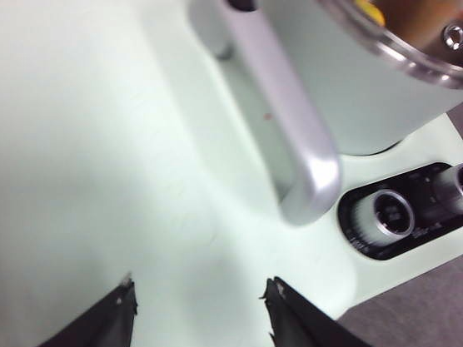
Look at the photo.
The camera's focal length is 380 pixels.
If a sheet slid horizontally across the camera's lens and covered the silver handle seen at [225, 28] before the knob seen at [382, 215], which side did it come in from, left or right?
left
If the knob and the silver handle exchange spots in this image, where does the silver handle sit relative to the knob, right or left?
right
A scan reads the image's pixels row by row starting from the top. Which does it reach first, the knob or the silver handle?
the silver handle
